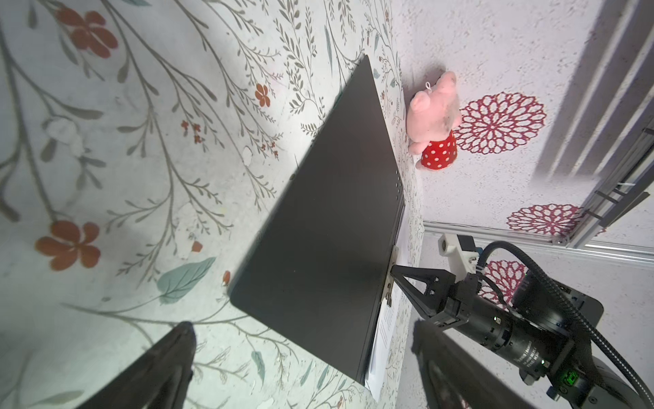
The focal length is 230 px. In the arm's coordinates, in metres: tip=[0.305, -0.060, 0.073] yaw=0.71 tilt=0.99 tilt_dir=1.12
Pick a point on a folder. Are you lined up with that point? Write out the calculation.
Folder: at (329, 230)
Going straight down, the gripper lands at: (206, 286)
Gap right in the image ~ 0.139 m
Gap up in the image ~ 0.005 m
Image right, in the arm's axes = (cos(yaw), sin(yaw)) = (cos(0.71), sin(0.71)) = (0.758, 0.652)
Image up, in the arm's axes = (-sin(yaw), cos(yaw)) = (-0.652, 0.758)
Move = gap right * image right + gap up * image up = 0.139 * (0.758, 0.652) + 0.005 * (-0.652, 0.758) = (0.102, 0.094) m
New position = tip + move = (0.305, -0.060) + (0.102, 0.094) = (0.407, 0.034) m
Distance to move = sqrt(0.102**2 + 0.094**2) = 0.139 m
Lined up (within 0.02 m)? 0.139 >= 0.02, so no
